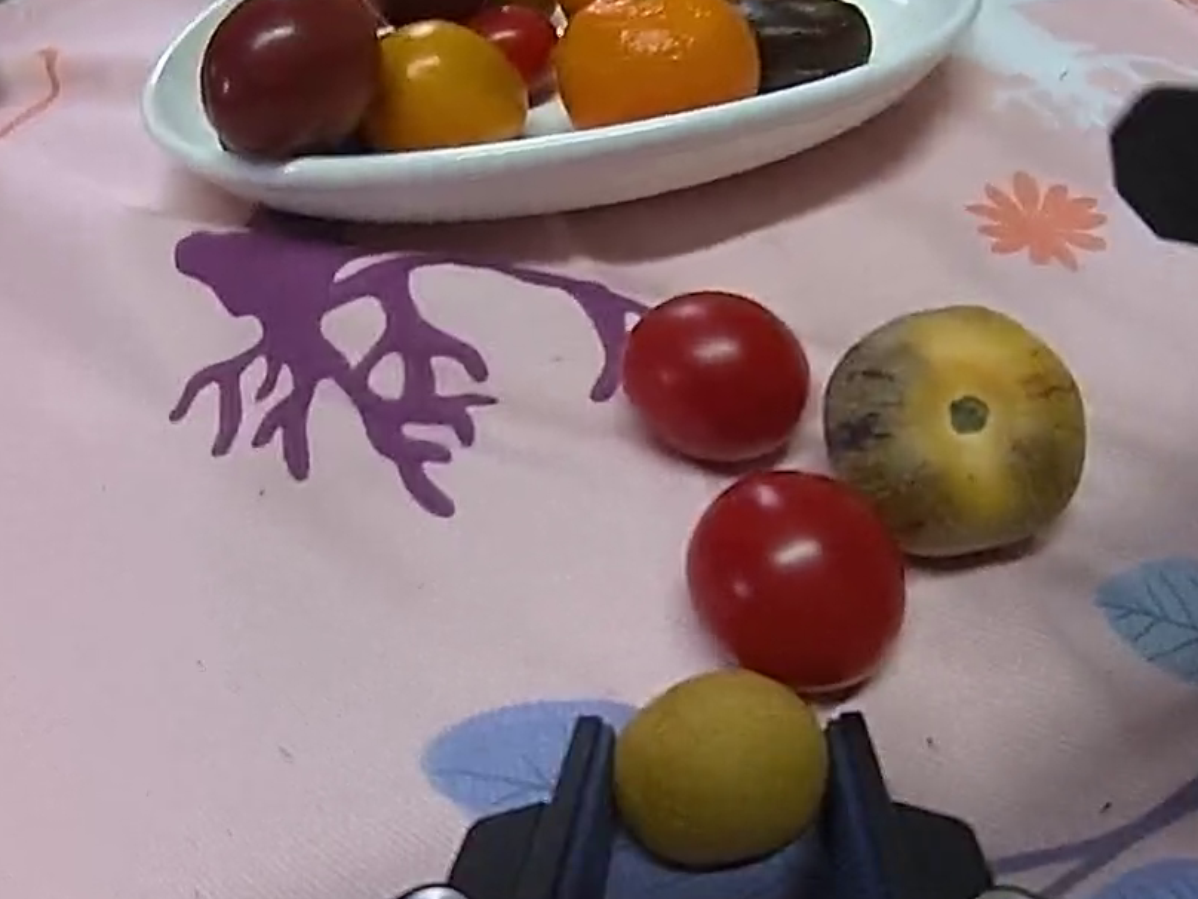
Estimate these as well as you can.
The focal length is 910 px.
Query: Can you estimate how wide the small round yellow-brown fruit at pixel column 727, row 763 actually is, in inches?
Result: 1.0 in.
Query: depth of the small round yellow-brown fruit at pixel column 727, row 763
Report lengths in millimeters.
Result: 106 mm.
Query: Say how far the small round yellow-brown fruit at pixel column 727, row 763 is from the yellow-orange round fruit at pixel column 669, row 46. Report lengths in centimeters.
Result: 15.0 cm.
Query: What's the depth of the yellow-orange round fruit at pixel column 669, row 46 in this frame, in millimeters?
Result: 179 mm.
